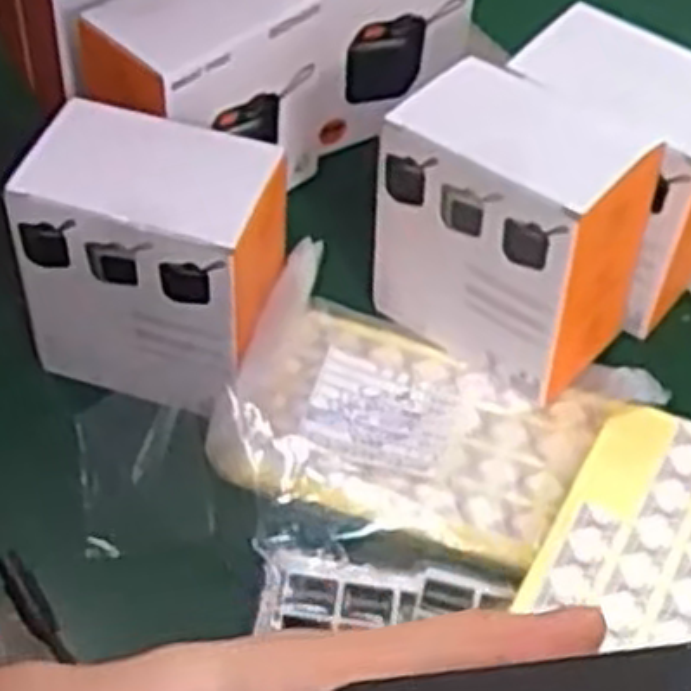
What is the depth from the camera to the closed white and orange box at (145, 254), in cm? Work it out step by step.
Opposite edges: (3, 189), (284, 261)
Physical size across the view ≈ 12.5 cm
Apparent size = √((284 − 3)² + (261 − 189)²) = 290 px
Focal length ≈ 1210 px
Depth = focal length × physical size ÷ apparent size = 1210 × 12.5 ÷ 290 = 52.2 cm
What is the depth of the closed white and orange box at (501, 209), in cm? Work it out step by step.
Opposite edges: (378, 142), (637, 265)
Physical size across the view ≈ 12.4 cm
Apparent size = √((637 − 378)² + (265 − 142)²) = 287 px
Depth = focal length × physical size ÷ apparent size = 1210 × 12.4 ÷ 287 = 52.3 cm
